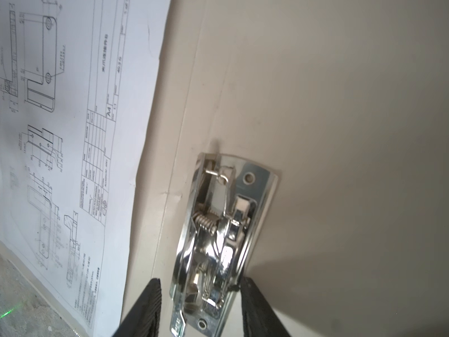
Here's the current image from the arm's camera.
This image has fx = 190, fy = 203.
Q: Give the horizontal direction the folder has to move in to be centred in the image.
[A] right [B] left
A: B
Q: Seen from the wrist camera, is moving the folder toward the clip a move to the right or to the left?
[A] left [B] right
A: A
Q: Direction in the image for moving the folder to the clip? Pick up or down.
[A] up [B] down
A: B
Q: would the gripper's fingertips end up beyond the clip after going 0.03 metres forward?
[A] Yes [B] No
A: A
